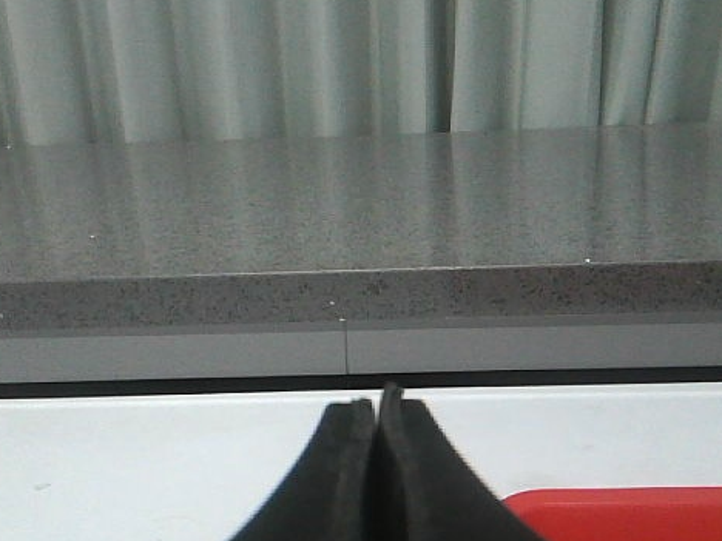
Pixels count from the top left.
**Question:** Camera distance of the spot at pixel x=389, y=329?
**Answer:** ~55.9 cm.

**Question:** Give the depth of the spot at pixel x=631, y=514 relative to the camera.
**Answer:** ~37.9 cm.

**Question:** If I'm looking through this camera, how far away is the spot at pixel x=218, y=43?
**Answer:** ~109.4 cm.

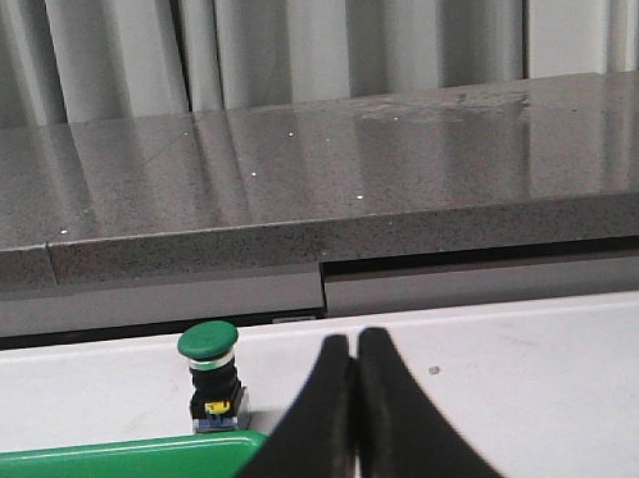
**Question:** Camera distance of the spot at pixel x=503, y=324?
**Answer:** ~52.8 cm.

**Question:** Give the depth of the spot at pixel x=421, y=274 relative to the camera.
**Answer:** ~56.0 cm.

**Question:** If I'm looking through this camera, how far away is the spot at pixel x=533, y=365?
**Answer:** ~47.0 cm.

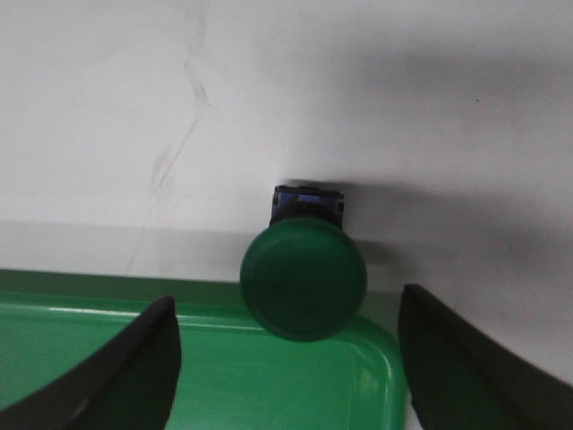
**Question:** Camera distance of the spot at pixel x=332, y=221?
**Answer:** ~17.5 cm.

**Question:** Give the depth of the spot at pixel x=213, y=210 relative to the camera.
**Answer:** ~21.0 cm.

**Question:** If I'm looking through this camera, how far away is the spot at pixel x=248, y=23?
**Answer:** ~19.6 cm.

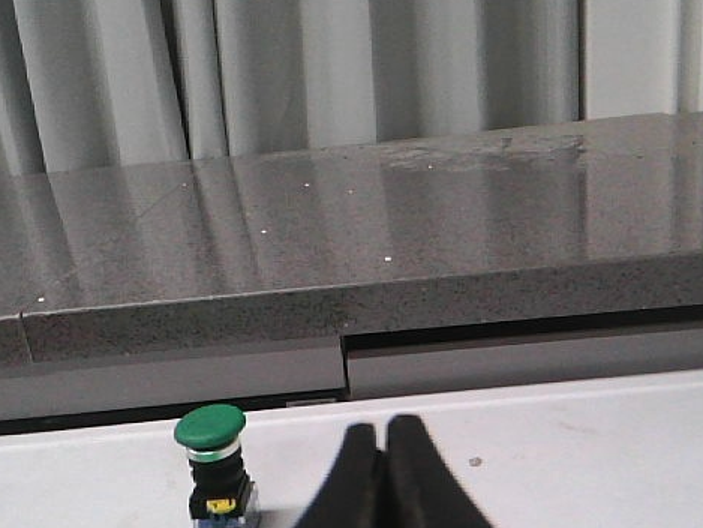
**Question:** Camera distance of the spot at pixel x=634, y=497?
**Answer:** ~42.4 cm.

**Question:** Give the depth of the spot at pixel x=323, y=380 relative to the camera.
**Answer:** ~56.8 cm.

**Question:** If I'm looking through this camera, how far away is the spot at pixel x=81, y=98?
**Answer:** ~113.7 cm.

